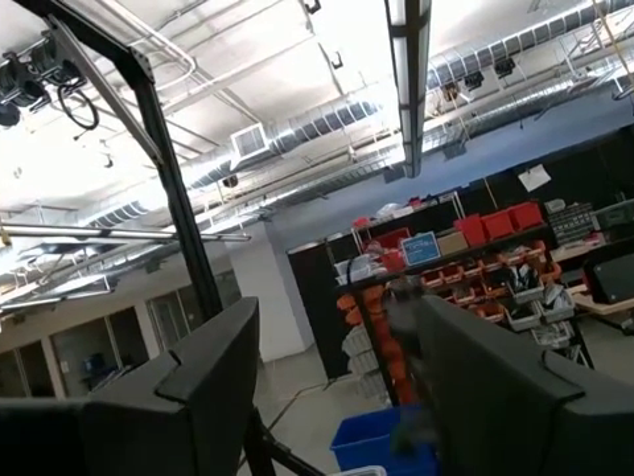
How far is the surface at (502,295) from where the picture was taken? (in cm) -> 236.0 centimeters
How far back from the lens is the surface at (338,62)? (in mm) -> 3702 millimeters
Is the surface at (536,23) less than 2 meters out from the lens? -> No
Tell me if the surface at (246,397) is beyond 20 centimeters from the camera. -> No
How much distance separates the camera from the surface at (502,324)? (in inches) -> 90.0 inches
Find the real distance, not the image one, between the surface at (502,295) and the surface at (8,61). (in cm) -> 311.7 centimeters
